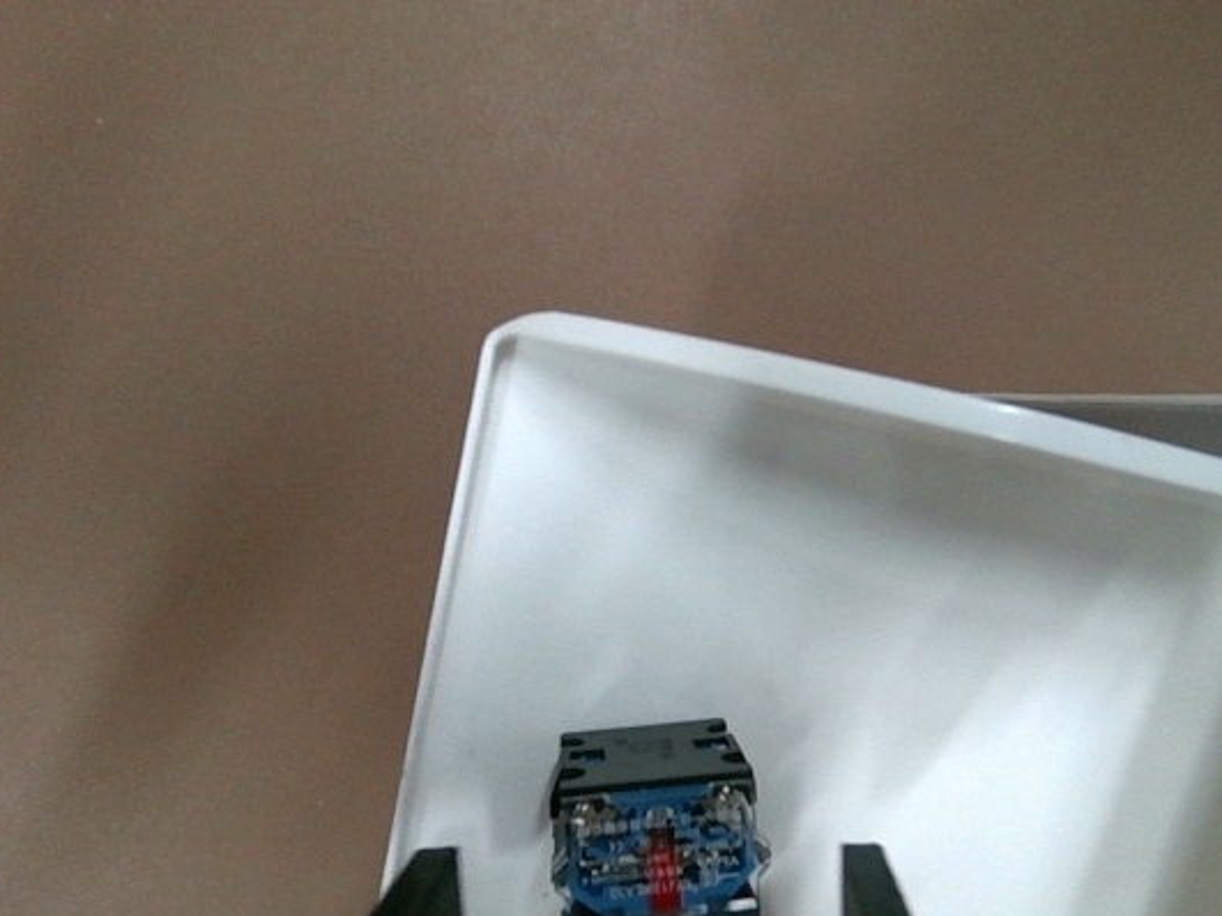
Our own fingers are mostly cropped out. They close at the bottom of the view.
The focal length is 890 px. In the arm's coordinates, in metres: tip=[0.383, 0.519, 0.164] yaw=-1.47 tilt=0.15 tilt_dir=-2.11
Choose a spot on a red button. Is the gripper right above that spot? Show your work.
Red button: pixel (657, 861)
Where the gripper would land: (648, 880)
Offset right in the picture ~ 0.000 m
Offset up in the picture ~ 0.014 m
Picture right, in the arm's axes = (cos(yaw), sin(yaw)) = (cos(-1.47), sin(-1.47)) = (0.101, -0.995)
Picture up, in the arm's axes = (-sin(yaw), cos(yaw)) = (0.995, 0.101)
Move = offset right * picture right + offset up * picture up = 0.000 * (0.101, -0.995) + 0.014 * (0.995, 0.101) = (0.014, 0.001) m
New position = tip + move = (0.383, 0.519) + (0.014, 0.001) = (0.397, 0.520) m
Length of the move = sqrt(0.014**2 + 0.001**2) = 0.014 m
Lined up (within 0.02 m)? 0.014 < 0.02, so yes
